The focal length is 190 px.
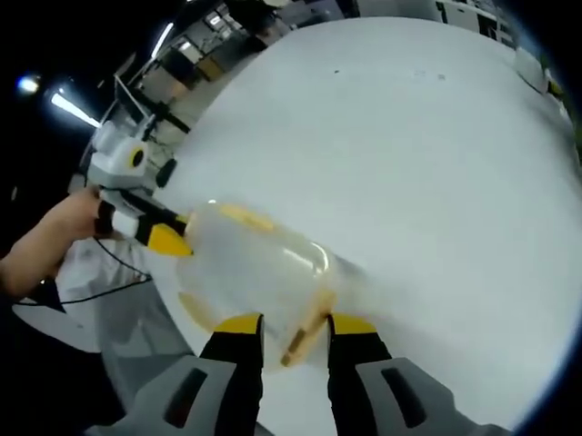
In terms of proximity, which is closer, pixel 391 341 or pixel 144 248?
pixel 391 341

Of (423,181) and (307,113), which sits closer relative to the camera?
(423,181)

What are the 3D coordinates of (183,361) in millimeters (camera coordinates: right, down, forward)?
(-42, 52, 50)

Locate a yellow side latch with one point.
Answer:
[241, 216]

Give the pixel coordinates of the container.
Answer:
[254,268]

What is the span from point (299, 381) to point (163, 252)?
0.20 m

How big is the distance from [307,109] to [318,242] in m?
0.23

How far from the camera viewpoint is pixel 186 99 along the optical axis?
3455 millimetres

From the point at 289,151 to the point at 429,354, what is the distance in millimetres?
306

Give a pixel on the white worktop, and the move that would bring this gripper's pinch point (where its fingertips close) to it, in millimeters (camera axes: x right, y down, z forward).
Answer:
(409, 154), offset (121, -135, 56)

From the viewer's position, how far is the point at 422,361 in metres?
0.11

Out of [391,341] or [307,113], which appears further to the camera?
[307,113]

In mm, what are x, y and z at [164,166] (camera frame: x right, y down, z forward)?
(-401, -176, 477)

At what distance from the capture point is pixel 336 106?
0.854 ft

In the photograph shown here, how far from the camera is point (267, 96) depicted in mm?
372

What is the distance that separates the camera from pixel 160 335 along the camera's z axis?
0.26 m

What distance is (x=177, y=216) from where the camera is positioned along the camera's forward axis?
23.3 centimetres

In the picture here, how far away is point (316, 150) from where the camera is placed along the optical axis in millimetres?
247

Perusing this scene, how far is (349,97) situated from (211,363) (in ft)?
1.14

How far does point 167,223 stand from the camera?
8.68 inches
